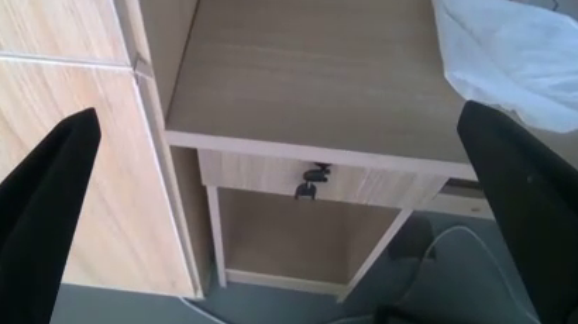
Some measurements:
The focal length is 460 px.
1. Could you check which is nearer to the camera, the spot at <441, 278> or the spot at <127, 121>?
the spot at <127, 121>
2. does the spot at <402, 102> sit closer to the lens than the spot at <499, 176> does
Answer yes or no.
no
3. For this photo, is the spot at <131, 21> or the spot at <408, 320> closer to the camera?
the spot at <131, 21>
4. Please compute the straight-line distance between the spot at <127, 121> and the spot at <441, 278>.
91cm
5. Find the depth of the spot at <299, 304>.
108cm
